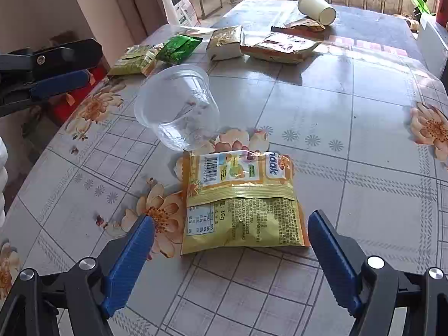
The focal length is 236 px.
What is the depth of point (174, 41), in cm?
36.2
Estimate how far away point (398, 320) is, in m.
0.108
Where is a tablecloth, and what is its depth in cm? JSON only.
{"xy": [347, 140], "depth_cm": 21.6}
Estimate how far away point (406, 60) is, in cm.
29.7
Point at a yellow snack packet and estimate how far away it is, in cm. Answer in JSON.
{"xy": [244, 205], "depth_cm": 16.4}
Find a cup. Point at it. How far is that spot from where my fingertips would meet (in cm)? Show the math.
Where the fingertips would meet: pixel (232, 220), depth ≈ 12.9 cm
Cup: pixel (178, 109), depth ≈ 19.7 cm
Forward = object depth - fingertip depth = 19.7 - 12.9 = 6.8 cm
Right of the fingertips ≈ -4.5 cm
Down from the fingertips ≈ -7.6 cm
Total distance = √(forward² + right² + down²) = √(6.8² + (-4.5)² + (-7.6)²) = 11.1 cm
